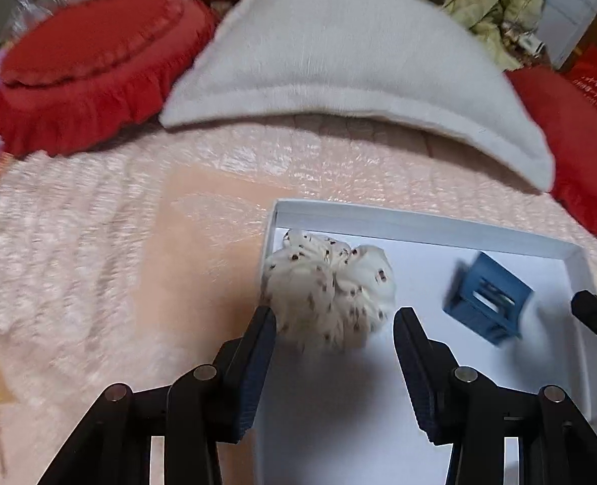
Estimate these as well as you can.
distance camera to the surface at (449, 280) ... 23.0 cm
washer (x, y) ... not in frame
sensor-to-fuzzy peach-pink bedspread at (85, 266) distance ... 19.4 cm
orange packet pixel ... no orange packet visible
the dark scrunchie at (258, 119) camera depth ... not visible
